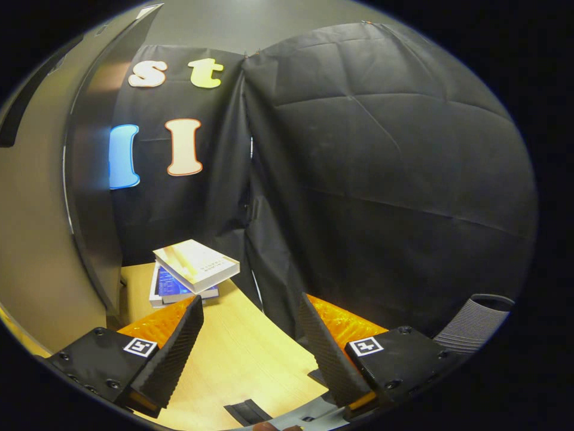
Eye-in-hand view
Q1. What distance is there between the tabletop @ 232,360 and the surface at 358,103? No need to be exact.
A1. 83 cm

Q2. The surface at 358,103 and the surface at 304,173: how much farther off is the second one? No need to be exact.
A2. 20 cm

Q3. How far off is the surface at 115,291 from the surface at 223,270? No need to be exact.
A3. 31 cm

